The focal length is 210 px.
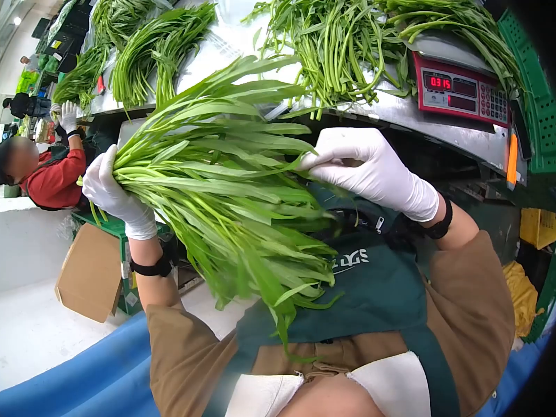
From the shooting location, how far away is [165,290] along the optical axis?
32.9 centimetres

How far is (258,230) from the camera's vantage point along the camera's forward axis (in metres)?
0.200

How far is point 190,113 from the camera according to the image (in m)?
0.163

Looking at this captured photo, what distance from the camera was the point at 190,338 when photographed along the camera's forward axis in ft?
0.819

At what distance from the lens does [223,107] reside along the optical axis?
6.73 inches

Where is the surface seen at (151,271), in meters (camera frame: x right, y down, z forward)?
(-0.214, 0.110, 0.308)

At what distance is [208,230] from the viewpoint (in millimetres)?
189

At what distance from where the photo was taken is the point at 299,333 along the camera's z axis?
226mm

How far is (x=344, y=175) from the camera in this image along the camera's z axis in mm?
202

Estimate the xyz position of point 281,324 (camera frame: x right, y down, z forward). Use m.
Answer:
(0.006, 0.110, 0.183)

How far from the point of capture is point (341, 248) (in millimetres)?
362
